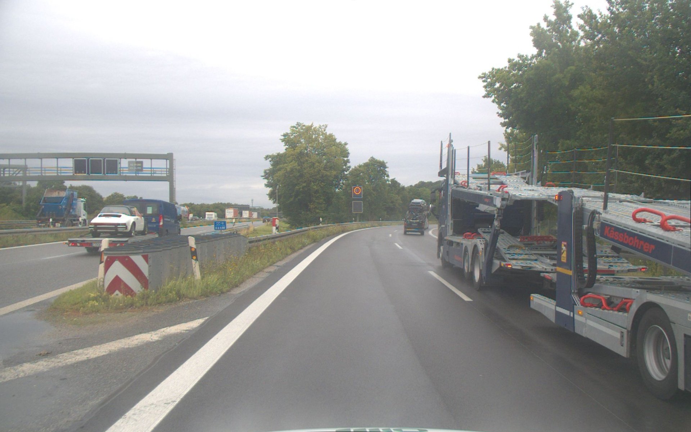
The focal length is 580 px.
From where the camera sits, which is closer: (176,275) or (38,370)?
(38,370)

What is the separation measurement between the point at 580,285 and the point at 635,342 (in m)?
1.77

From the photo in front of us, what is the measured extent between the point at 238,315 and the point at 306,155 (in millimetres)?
47038

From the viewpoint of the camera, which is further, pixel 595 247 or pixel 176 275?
pixel 176 275

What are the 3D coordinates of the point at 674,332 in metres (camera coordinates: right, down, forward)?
(2.73, 0.96, 4.89)

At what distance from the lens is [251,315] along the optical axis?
8.82m

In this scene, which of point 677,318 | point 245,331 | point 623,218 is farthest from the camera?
point 245,331

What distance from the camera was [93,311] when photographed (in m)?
9.01

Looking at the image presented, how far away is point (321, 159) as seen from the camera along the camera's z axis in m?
54.5

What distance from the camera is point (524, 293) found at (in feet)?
34.7

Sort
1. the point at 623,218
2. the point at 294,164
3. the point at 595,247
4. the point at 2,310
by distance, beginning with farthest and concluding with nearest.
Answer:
the point at 294,164 > the point at 2,310 > the point at 595,247 > the point at 623,218

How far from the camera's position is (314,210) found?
171 ft

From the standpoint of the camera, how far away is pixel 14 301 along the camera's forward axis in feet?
34.7

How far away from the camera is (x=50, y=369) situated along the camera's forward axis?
18.7 ft

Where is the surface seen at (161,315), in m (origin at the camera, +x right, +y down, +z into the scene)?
(-2.98, 1.54, 9.10)

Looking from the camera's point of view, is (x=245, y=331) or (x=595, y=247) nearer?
(x=595, y=247)

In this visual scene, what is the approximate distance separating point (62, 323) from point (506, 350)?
6.25 metres

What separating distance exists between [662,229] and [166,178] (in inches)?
2779

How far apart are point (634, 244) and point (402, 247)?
2485 centimetres

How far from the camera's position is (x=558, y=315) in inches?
303

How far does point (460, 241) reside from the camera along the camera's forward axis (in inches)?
589

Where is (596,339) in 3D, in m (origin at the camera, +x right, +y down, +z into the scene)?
(2.73, 1.34, 6.46)

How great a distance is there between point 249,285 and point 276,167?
1842 inches
